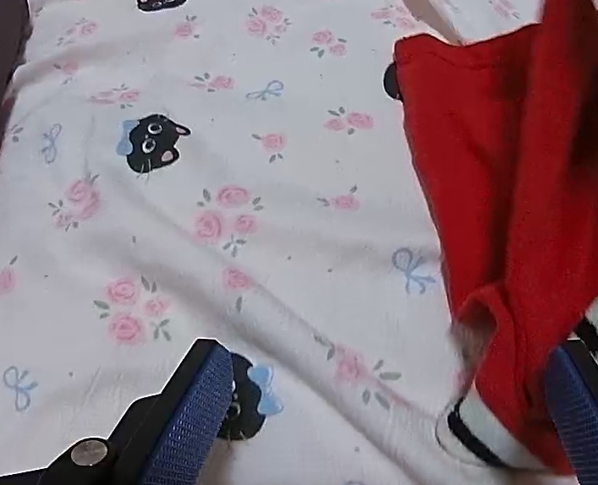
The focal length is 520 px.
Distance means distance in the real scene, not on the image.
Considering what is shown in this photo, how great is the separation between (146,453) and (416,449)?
3.27 inches

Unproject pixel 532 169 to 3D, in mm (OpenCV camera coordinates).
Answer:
(74, -23, 153)

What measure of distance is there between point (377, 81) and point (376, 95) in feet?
0.035

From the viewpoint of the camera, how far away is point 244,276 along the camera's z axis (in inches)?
6.60

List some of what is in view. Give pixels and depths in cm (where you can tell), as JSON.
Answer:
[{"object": "pink cat-print bedspread", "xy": [229, 117], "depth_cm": 22.7}, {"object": "red jersey", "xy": [517, 150]}]

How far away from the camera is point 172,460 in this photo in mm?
87

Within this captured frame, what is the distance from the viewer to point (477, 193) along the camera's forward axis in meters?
0.186

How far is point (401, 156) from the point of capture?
211 mm

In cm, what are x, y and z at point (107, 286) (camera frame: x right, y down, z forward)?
(-6.7, 1.6, 17.2)

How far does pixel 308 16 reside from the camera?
10.73 inches

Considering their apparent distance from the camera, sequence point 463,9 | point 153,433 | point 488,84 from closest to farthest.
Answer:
point 153,433 → point 488,84 → point 463,9

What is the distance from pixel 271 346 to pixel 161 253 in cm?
5.3

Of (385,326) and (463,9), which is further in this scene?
(463,9)

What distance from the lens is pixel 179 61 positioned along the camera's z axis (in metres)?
0.253

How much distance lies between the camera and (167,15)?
0.918 feet

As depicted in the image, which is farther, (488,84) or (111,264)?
(488,84)

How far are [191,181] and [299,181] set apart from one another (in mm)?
43

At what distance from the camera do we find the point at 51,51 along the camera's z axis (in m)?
0.262
